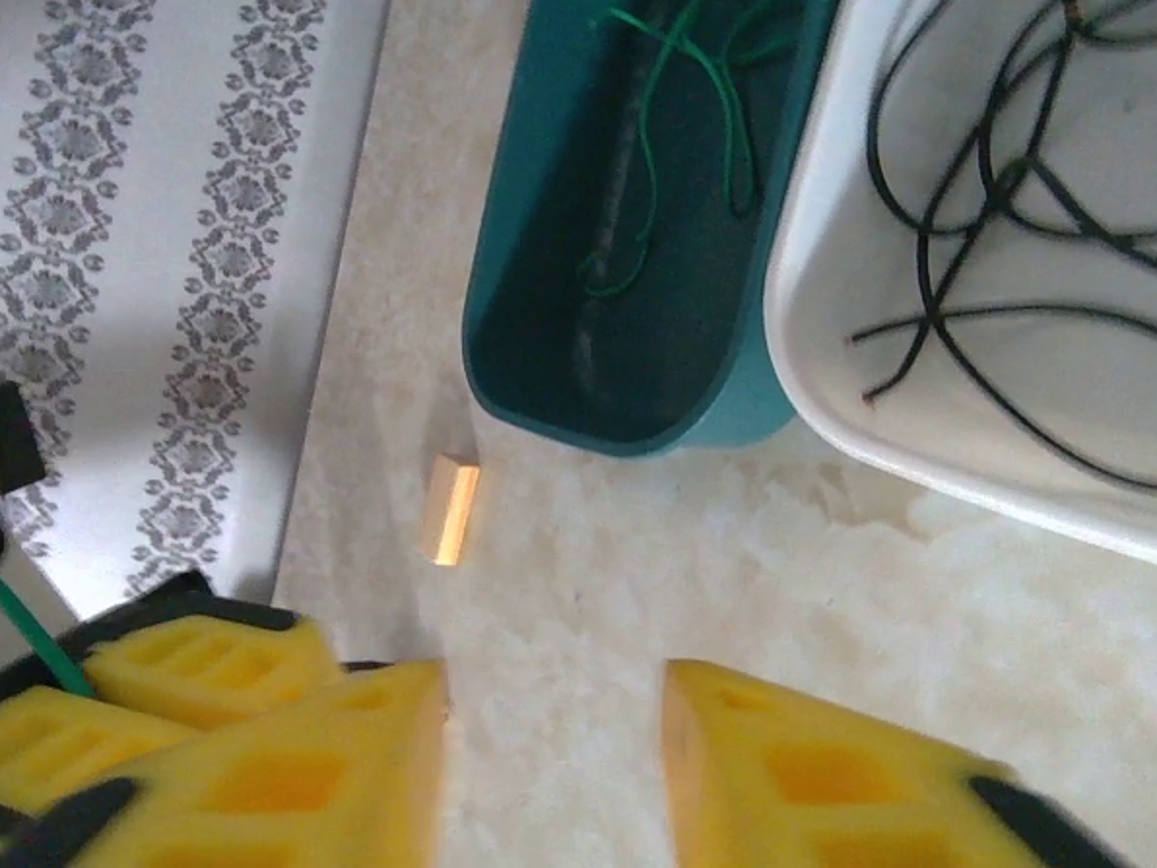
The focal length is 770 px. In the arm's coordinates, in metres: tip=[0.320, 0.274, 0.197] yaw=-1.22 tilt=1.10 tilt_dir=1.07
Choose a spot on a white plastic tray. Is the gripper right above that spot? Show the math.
White plastic tray: at (1095, 381)
Going straight down, the gripper lands at: (1092, 658)
Gap right in the image: about 0.016 m
Gap up in the image: about 0.073 m
Image right, in the arm's axes = (cos(yaw), sin(yaw)) = (cos(-1.22), sin(-1.22)) = (0.344, -0.939)
Image up, in the arm's axes = (-sin(yaw), cos(yaw)) = (0.939, 0.344)
Move = gap right * image right + gap up * image up = 0.016 * (0.344, -0.939) + 0.073 * (0.939, 0.344) = (0.074, 0.010) m
New position = tip + move = (0.320, 0.274) + (0.074, 0.010) = (0.394, 0.284) m
Distance to move = sqrt(0.074^2 + 0.010^2) = 0.075 m
Lined up (within 0.02 m)? 0.075 >= 0.02, so no
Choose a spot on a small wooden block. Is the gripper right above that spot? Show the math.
Small wooden block: at (453, 488)
Going straight down, the gripper lands at: (1092, 658)
Gap right in the image: about -0.296 m
Gap up in the image: about 0.087 m
Image right, in the arm's axes = (cos(yaw), sin(yaw)) = (cos(-1.22), sin(-1.22)) = (0.344, -0.939)
Image up, in the arm's axes = (-sin(yaw), cos(yaw)) = (0.939, 0.344)
Move = gap right * image right + gap up * image up = -0.296 * (0.344, -0.939) + 0.087 * (0.939, 0.344) = (-0.020, 0.308) m
New position = tip + move = (0.320, 0.274) + (-0.020, 0.308) = (0.300, 0.582) m
Distance to move = sqrt((-0.020)^2 + 0.308^2) = 0.309 m
Lined up (within 0.02 m)? 0.309 >= 0.02, so no
